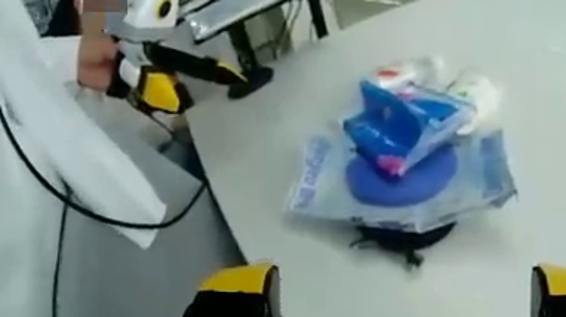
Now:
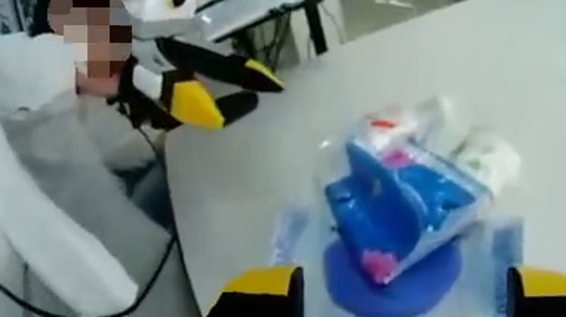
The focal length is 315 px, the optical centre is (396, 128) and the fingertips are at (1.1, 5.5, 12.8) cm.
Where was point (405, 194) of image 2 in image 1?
[410, 110]
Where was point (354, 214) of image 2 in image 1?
[370, 133]
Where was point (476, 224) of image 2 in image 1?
[466, 136]
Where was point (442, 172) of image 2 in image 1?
[436, 99]
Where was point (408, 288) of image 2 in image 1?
[416, 179]
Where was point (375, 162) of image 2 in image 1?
[386, 92]
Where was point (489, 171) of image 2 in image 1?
[474, 99]
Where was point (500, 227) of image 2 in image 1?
[485, 136]
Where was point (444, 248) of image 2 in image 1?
[443, 150]
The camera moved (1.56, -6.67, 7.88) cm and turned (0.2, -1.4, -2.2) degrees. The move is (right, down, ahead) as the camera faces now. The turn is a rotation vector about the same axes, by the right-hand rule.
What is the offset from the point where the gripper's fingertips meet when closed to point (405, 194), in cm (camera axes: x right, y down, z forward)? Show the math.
Same point in image 1: (410, 110)
Lens distortion: small
With the camera's turn undone = (410, 110) rotated by (-0.2, 1.4, 2.2) degrees = (418, 112)
Shift in y = 112 - 194 = -82 px
Pixels from centre = 112 - 128 = -16 px
Depth = (focal length * move down - pixels from centre * move ahead) / shift = (315 * (-6.67) - (-16) * 7.88) / (-82) = (-2101.05 - (-126.08)) / (-82) = -1974.97 / (-82) = 24.1 cm
Right of the camera ≈ 0.6 cm
Down from the camera ≈ 5.2 cm
Offset = (right, down, depth) - fingertips = (0.6, 5.2, 24.1) - (1.1, 5.5, 12.8) = (-0.5, -0.3, 11.3) cm
Would closing now pinch that exact spot? no
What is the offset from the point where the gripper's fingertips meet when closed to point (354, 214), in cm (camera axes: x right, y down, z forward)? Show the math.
Same point in image 1: (370, 133)
Lens distortion: small
With the camera's turn undone = (370, 133) rotated by (-0.2, 1.4, 2.2) degrees = (378, 133)
Shift in y = 133 - 214 = -81 px
Pixels from centre = 133 - 128 = 5 px
Depth = (focal length * move down - pixels from centre * move ahead) / shift = (315 * (-6.67) - 5 * 7.88) / (-81) = (-2101.05 - 39.4) / (-81) = -2140.45 / (-81) = 26.4 cm
Right of the camera ≈ -3.7 cm
Down from the camera ≈ 7.4 cm
Offset = (right, down, depth) - fingertips = (-3.7, 7.4, 26.4) - (1.1, 5.5, 12.8) = (-4.8, 1.9, 13.6) cm
Would closing now pinch that exact spot? no
